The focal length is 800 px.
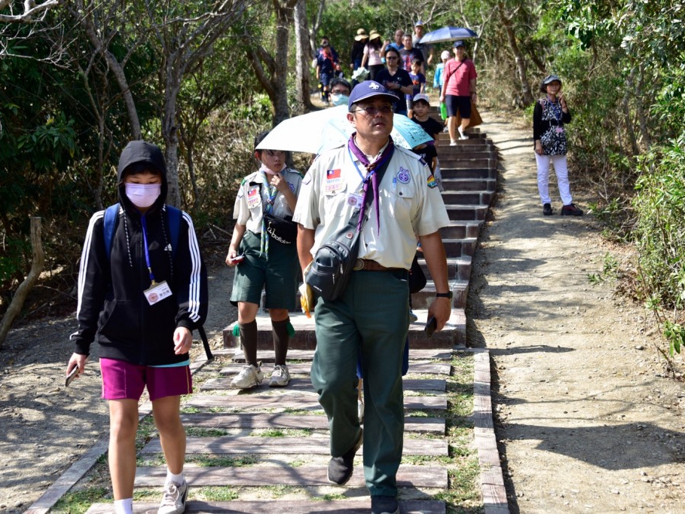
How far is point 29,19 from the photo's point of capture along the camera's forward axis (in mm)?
6116

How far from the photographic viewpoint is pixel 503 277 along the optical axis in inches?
344

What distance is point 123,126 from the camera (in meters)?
10.2

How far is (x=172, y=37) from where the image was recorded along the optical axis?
33.1 feet

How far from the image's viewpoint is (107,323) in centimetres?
363

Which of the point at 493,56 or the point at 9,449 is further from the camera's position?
the point at 493,56

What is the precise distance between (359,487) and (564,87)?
12175 mm

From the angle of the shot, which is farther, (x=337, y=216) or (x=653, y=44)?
(x=653, y=44)

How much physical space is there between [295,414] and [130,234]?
2139mm

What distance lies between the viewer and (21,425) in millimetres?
5924

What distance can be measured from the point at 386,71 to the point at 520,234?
3272 mm

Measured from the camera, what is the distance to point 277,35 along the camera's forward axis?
1345 cm

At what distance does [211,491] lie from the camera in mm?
4201

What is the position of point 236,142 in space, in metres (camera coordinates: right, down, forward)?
(-1.61, -1.74, 12.19)

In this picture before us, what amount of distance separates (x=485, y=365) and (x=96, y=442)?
115 inches

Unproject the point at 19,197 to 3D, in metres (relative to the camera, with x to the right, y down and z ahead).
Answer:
(-3.65, -0.67, 9.08)

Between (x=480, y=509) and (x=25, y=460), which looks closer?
(x=480, y=509)

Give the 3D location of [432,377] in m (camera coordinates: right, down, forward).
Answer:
(0.68, 0.91, 6.01)

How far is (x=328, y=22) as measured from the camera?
2702cm

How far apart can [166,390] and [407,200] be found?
4.72ft

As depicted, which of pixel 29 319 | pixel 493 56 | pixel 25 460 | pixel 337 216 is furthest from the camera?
pixel 493 56

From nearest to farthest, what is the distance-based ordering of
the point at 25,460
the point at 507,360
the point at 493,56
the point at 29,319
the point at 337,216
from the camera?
the point at 337,216
the point at 25,460
the point at 507,360
the point at 29,319
the point at 493,56

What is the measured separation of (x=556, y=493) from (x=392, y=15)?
83.4ft
